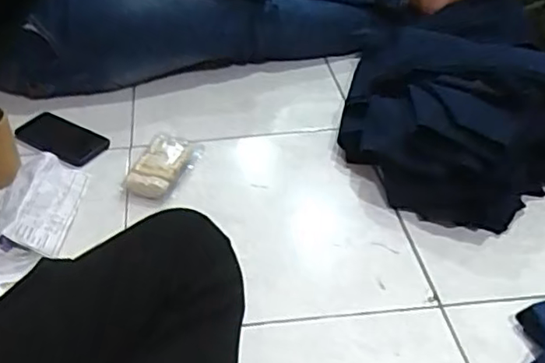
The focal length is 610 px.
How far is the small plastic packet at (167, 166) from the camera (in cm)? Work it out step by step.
Endpoints: (182, 138), (137, 197)
Real size ≈ 11.6 cm
Size in the image = √((182 − 137)² + (197 − 138)²) = 74 px
Depth = focal length × real size / size in the image = 610 × 11.6 / 74 = 95.6 cm
